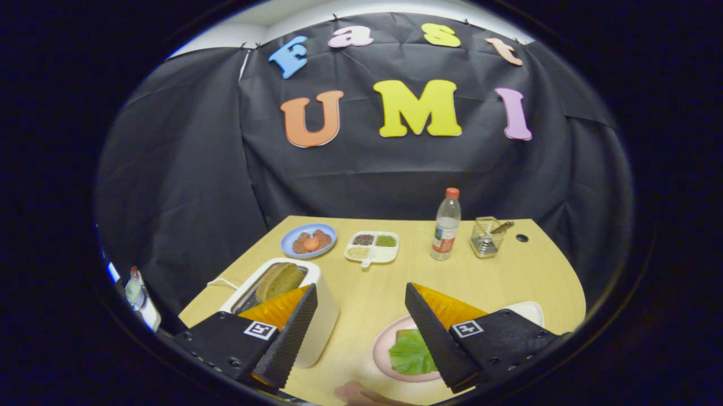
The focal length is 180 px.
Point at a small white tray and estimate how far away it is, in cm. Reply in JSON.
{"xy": [382, 254], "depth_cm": 51.8}
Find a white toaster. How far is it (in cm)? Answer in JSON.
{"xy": [317, 336], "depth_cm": 21.4}
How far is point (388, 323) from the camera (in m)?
0.30
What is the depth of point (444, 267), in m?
0.45
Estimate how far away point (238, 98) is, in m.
0.61
